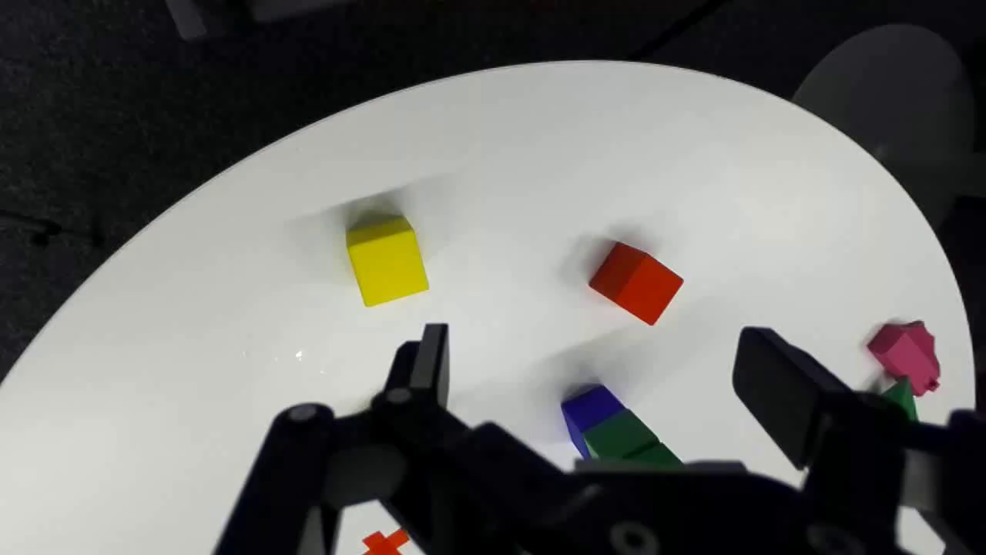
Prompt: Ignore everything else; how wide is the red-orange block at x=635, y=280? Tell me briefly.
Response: Close to 64 millimeters.

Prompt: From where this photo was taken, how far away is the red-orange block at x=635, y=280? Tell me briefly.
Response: The depth is 467 millimeters.

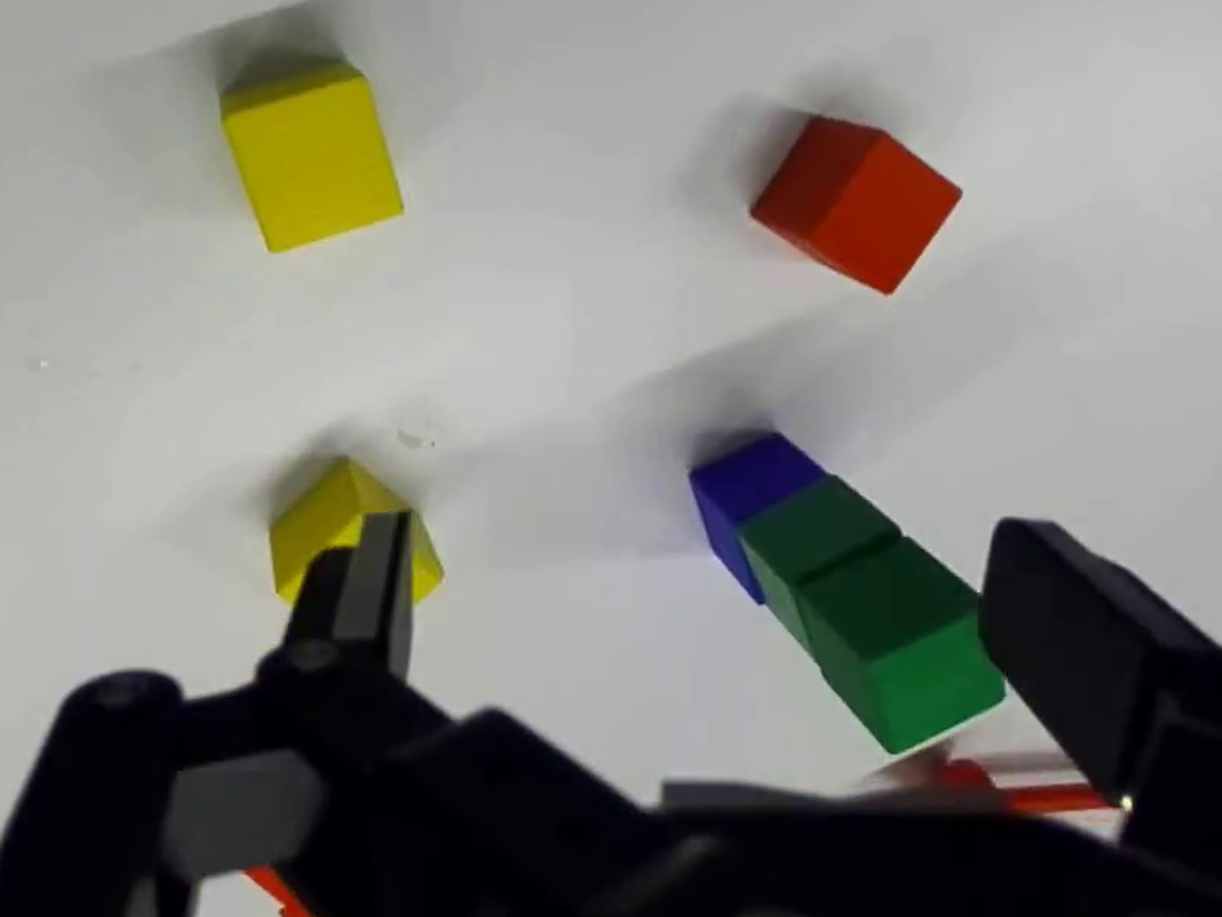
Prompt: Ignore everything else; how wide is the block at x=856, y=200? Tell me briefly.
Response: Close to 66 millimeters.

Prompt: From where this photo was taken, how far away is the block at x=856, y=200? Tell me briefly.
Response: The depth is 431 millimeters.

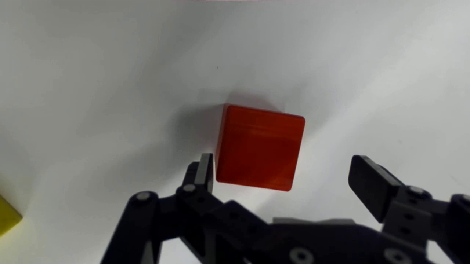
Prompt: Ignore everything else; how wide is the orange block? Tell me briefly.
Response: Close to 54 millimeters.

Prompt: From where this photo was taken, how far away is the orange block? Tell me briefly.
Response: The depth is 176 millimeters.

